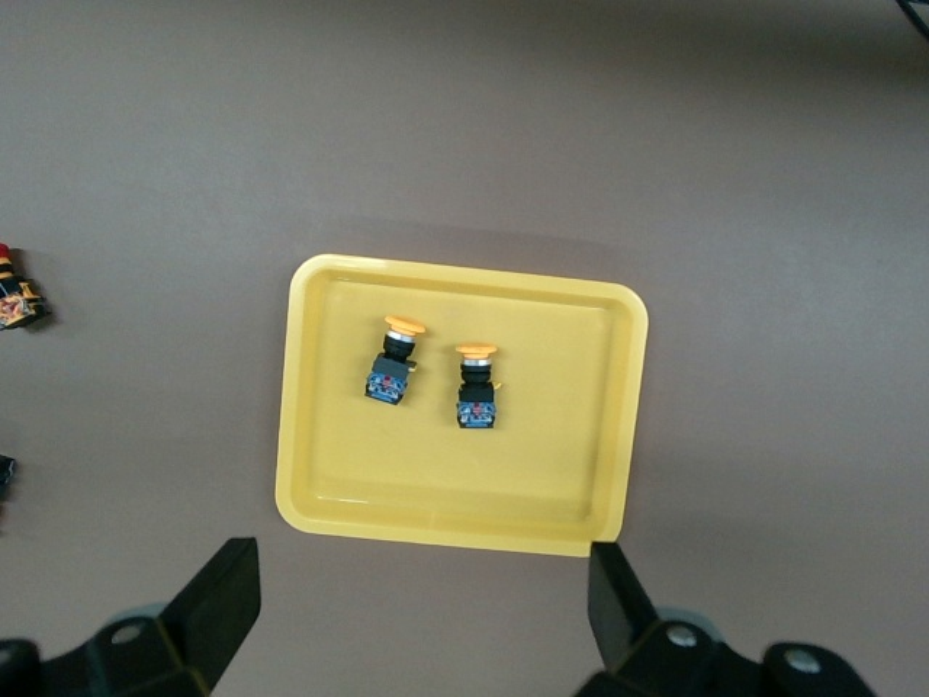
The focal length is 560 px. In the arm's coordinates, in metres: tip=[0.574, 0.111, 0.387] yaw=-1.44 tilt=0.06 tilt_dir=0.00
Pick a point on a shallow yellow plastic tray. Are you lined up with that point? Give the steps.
Shallow yellow plastic tray: at (369, 468)
Spot straight below the gripper: (450, 391)
Gap right in the picture ~ -0.082 m
Gap up in the picture ~ -0.076 m
Picture right, in the arm's axes = (cos(yaw), sin(yaw)) = (cos(-1.44), sin(-1.44)) = (0.130, -0.991)
Picture up, in the arm's axes = (-sin(yaw), cos(yaw)) = (0.991, 0.130)
Move = gap right * picture right + gap up * picture up = -0.082 * (0.130, -0.991) + (-0.076) * (0.991, 0.130) = (-0.086, 0.071) m
Target = tip + move = (0.574, 0.111) + (-0.086, 0.071) = (0.488, 0.182) m
Length of the move = sqrt((-0.086)**2 + 0.071**2) = 0.112 m
Lined up (within 0.02 m)? 0.112 >= 0.02, so no
